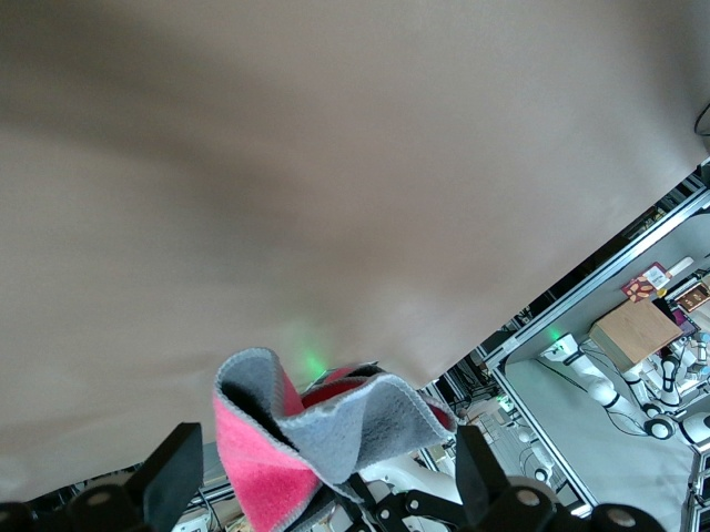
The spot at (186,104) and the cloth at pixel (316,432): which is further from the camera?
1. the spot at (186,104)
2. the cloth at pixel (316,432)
1
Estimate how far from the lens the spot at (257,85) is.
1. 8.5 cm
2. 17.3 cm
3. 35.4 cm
3
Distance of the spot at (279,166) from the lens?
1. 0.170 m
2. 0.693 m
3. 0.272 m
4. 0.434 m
4
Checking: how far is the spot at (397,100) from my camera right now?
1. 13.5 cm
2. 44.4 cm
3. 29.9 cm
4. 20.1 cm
2
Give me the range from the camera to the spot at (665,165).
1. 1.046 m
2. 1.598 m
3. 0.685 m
1
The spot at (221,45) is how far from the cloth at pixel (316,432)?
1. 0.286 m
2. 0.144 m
1
